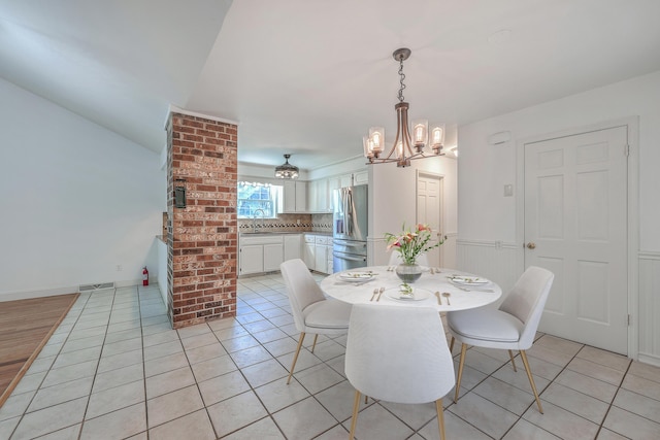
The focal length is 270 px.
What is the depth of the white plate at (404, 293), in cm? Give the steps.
Endpoints: (385, 292), (430, 296)
Actual size ~ 28.4 cm
Size in the image = sqrt((430 - 385)**2 + (296 - 292)**2) = 45 px
Distance = focal length * actual size / size in the image = 270 * 28.4 / 45 = 170.4 cm
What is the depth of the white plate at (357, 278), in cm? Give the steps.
Endpoints: (338, 275), (376, 275)
Actual size ~ 28.6 cm
Size in the image = 376 - 338 = 38 px
Distance = focal length * actual size / size in the image = 270 * 28.6 / 38 = 203.2 cm
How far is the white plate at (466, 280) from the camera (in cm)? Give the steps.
Endpoints: (449, 279), (490, 282)
Actual size ~ 30.2 cm
Size in the image = sqrt((490 - 449)**2 + (282 - 279)**2) = 41 px
Distance = focal length * actual size / size in the image = 270 * 30.2 / 41 = 198.9 cm
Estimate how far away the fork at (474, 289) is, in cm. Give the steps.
Endpoints: (458, 288), (494, 291)
Actual size ~ 24.1 cm
Size in the image = sqrt((494 - 458)**2 + (291 - 288)**2) = 36 px
Distance = focal length * actual size / size in the image = 270 * 24.1 / 36 = 180.8 cm
